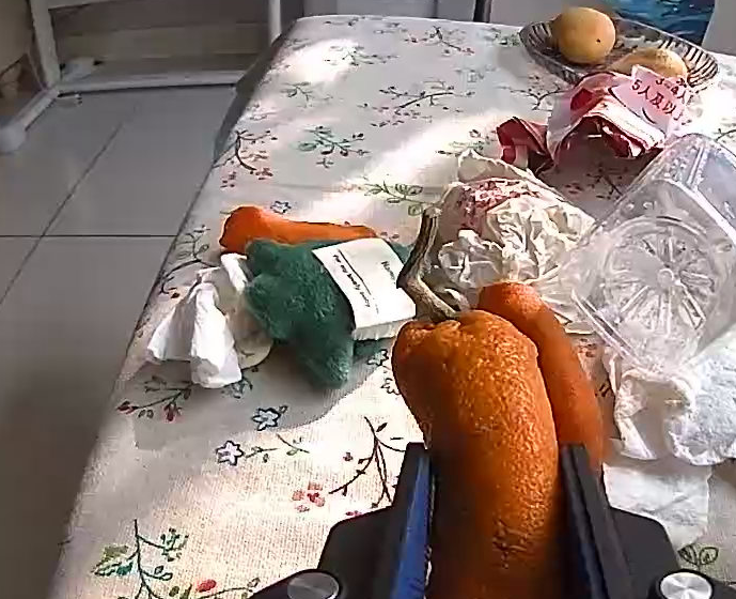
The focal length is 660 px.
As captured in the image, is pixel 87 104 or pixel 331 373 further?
pixel 87 104

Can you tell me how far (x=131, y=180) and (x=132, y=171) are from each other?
0.110ft

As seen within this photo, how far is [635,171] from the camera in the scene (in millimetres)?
338

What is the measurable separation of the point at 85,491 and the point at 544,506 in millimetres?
151

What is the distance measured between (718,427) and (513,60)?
1.105 ft

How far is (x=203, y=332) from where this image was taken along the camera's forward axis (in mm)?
214

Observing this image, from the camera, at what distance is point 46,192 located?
3.755 ft

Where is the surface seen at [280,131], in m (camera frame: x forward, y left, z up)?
(0.360, 0.051, 0.093)

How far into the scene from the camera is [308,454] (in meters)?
0.203

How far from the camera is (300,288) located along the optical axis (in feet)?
0.723

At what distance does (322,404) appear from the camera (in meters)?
0.219

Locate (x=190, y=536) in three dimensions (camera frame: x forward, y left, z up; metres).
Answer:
(0.179, 0.054, -0.068)

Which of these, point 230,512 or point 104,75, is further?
point 104,75

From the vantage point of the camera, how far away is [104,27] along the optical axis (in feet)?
4.962

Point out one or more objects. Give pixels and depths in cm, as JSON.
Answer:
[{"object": "orange peel", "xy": [492, 446], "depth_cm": 11.0}]

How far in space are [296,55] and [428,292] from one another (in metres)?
0.272

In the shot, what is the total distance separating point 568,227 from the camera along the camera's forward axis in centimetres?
24.6

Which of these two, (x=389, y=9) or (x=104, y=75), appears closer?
(x=389, y=9)
